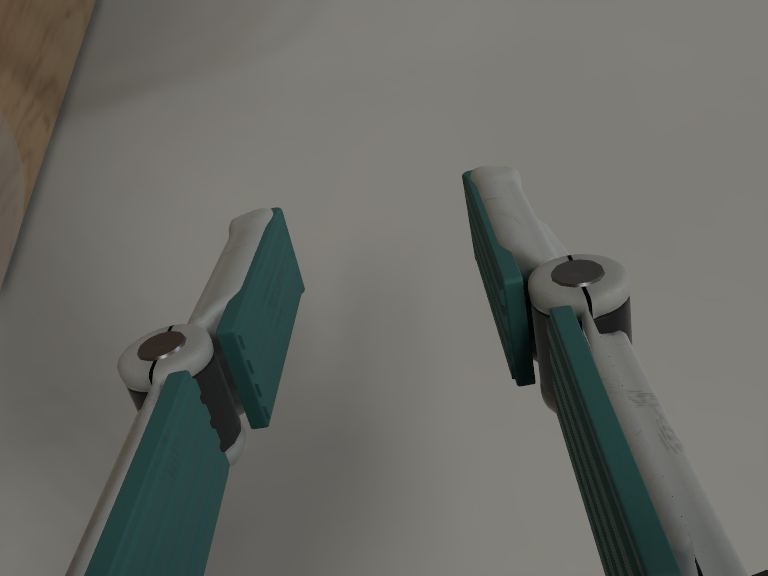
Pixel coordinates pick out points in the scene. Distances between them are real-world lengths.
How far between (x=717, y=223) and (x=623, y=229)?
53 millimetres

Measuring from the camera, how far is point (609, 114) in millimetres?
452

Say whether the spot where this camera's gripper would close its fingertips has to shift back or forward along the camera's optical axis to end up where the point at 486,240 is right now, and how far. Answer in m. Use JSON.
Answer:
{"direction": "back", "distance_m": 0.023}

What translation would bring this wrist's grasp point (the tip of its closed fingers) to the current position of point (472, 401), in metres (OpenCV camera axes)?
(0.049, 0.067, 0.226)

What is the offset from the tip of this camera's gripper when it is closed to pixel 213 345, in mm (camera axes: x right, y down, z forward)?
(-32, 17, -30)

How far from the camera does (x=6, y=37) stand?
42.2cm

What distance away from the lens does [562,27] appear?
0.477 meters

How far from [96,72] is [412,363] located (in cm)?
29.3

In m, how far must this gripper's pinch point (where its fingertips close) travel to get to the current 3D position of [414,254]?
0.259

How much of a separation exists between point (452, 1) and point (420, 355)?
0.244 m

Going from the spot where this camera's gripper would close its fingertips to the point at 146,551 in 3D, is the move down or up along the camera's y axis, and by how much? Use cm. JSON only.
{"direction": "down", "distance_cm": 4.0}

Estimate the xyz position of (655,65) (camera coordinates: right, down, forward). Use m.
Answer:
(0.171, -0.140, 0.462)

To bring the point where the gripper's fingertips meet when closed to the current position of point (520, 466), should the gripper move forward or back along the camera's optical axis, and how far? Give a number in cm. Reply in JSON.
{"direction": "forward", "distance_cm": 21.2}

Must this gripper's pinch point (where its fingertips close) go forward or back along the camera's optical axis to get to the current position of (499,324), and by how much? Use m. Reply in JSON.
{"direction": "back", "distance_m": 0.025}

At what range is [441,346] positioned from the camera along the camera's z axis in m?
0.410

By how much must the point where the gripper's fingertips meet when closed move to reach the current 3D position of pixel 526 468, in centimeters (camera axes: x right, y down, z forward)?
(7.5, 10.0, 21.2)

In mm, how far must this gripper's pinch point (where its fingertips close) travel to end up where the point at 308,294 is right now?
258

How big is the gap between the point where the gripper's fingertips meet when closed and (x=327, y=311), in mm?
253

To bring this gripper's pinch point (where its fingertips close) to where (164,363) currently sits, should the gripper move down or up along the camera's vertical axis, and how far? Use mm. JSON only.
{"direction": "down", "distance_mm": 18}

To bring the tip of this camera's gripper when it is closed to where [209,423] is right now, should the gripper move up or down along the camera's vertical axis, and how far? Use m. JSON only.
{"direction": "down", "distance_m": 0.030}
